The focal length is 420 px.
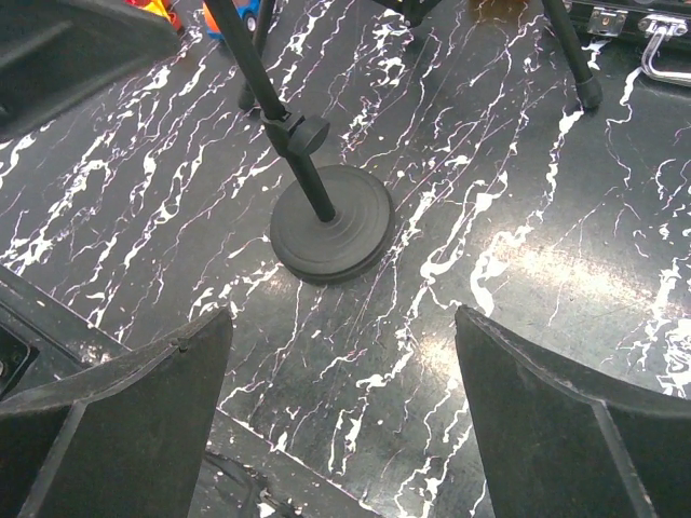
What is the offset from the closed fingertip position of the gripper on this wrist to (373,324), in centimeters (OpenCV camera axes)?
(2.3, 2.9, 19.3)

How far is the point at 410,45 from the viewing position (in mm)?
460

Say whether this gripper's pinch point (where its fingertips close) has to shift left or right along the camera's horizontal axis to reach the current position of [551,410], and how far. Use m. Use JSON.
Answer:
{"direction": "right", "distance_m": 0.041}

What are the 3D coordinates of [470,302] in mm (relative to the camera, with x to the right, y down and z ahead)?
(97, 31, 330)

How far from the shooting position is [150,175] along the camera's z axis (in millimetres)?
475

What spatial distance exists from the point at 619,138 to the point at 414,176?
17.5cm

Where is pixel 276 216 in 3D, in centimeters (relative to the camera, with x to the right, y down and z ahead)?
(-6.4, -4.4, 39.3)

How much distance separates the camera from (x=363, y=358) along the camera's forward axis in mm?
333

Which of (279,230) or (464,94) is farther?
(464,94)

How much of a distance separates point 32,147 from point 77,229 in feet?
0.594

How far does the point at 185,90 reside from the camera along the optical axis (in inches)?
20.55

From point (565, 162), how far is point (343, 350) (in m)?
0.246

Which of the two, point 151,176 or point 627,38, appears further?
point 151,176

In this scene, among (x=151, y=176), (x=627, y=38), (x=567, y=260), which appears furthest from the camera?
(x=151, y=176)

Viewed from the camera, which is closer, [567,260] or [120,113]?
[567,260]

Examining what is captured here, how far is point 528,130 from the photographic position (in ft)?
1.250

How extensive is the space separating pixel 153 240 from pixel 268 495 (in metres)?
0.271

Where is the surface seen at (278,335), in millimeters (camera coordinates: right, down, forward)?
(-57, 61, 358)

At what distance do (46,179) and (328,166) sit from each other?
14.56 inches

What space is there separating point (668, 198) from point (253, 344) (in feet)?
1.159

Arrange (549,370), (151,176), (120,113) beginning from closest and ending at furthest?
(549,370)
(151,176)
(120,113)

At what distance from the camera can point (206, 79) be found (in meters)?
0.521

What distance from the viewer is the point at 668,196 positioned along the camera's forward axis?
32.6 cm

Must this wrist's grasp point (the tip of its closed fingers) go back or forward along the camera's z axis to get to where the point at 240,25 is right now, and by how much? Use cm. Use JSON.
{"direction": "forward", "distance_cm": 6.0}

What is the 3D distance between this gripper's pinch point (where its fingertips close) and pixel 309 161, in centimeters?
17.7

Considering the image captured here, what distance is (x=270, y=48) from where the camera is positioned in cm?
51.5

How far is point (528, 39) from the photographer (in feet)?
1.392
